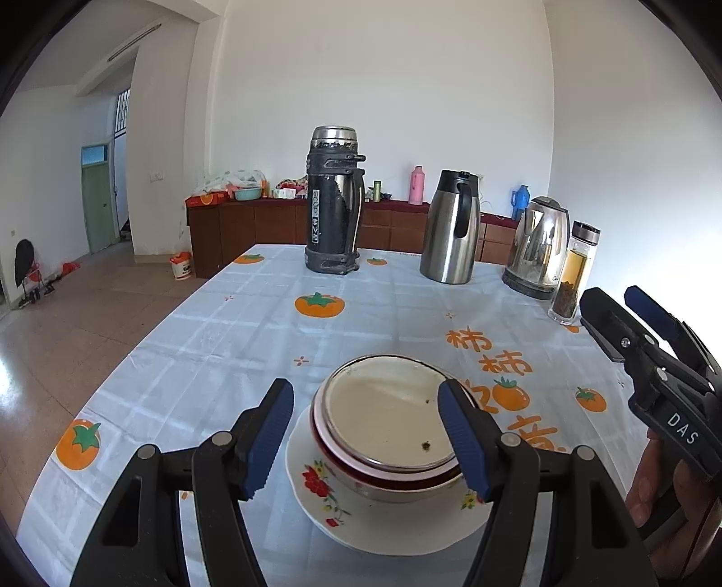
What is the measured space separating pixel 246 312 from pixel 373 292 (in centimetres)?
24.5

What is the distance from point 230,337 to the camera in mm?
382

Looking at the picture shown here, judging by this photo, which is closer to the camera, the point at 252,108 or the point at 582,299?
the point at 582,299

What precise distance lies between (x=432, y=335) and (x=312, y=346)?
7.27 inches

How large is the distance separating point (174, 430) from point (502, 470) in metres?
0.300

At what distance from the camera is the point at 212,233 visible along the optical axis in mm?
2289

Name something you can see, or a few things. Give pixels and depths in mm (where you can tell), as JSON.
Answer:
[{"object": "white floral plate", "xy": [384, 524], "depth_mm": 152}, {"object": "black thermos", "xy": [334, 203], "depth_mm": 552}, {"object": "glass tea bottle", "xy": [573, 276]}, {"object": "steel jug", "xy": [451, 230], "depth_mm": 566}, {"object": "electric kettle", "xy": [537, 249], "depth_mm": 574}]

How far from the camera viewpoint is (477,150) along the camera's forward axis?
2.137 meters

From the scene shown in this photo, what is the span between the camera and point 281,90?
78.63 inches

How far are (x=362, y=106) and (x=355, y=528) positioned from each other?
2.792 m

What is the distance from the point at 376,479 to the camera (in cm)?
13.8

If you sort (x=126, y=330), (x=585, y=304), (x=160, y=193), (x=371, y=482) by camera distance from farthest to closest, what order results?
(x=160, y=193) > (x=126, y=330) > (x=371, y=482) > (x=585, y=304)

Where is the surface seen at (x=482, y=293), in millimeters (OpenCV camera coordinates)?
(267, -40, 589)

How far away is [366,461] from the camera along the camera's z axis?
144mm

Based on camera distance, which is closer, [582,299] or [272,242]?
[582,299]

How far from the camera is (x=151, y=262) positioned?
2908 mm

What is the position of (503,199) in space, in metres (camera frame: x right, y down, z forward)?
(1.366, -1.097, 2.326)

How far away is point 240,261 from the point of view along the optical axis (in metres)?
0.672
